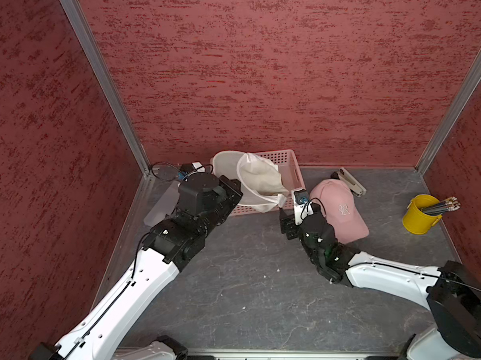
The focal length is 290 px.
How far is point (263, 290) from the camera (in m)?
0.900
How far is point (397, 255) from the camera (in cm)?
97.8
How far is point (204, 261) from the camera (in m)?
0.961
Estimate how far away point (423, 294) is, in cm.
47.9
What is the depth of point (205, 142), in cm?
117.5
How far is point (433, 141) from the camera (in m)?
1.138
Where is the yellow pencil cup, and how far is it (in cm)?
(415, 221), 97.1 cm
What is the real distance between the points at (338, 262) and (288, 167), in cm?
63.6
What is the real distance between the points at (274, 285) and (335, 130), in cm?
62.5
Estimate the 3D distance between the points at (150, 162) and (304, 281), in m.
0.828
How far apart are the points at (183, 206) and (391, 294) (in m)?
0.430
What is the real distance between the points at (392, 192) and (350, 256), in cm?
63.0
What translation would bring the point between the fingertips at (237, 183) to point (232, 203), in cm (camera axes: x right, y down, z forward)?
-0.1, 4.8, -9.2
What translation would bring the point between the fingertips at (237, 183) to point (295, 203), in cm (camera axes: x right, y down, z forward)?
14.5, 5.1, 0.2
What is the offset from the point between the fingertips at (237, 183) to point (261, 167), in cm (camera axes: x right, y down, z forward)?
5.4, -5.4, 14.0
